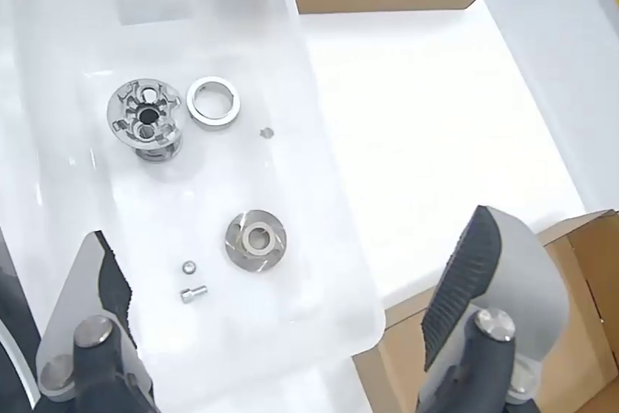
Prompt: Viewing this image upside down (turned, not mirrored), which side of the flanged disc is the slotted hub on, left or right?
Response: right

Prompt: Would you need to add to the slotted hub's x-coordinate to reach the centre's x?
Response: yes

